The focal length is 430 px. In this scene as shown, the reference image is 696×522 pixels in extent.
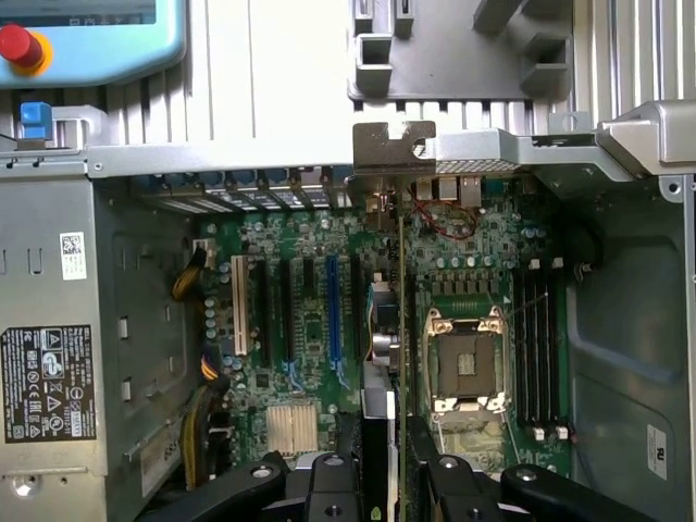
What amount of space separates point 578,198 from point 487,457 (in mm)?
237

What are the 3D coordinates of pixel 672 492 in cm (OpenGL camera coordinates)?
(19.7, -13.7, -25.6)

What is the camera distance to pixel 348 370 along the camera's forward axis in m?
0.379

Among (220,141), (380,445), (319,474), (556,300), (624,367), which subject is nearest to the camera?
(319,474)

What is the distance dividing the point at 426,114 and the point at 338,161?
20.6cm

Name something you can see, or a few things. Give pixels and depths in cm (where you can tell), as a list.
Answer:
- CPU socket (463, 364): 38.0 cm
- gpu (377, 419): 12.1 cm
- bracket (392, 147)

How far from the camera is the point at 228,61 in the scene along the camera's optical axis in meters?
0.395

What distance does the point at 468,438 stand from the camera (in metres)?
0.383

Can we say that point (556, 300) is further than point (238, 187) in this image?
Yes

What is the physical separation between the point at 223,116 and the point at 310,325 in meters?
0.209

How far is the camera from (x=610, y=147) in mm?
238

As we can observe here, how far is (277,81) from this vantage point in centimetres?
39.6

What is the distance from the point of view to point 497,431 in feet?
1.252

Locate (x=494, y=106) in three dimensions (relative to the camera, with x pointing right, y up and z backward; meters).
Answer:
(0.138, 0.150, -0.398)

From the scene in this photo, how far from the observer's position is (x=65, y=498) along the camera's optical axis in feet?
0.763

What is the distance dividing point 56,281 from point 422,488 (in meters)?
0.226

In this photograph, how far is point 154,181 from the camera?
26.6cm

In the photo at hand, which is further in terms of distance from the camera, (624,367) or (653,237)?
(624,367)
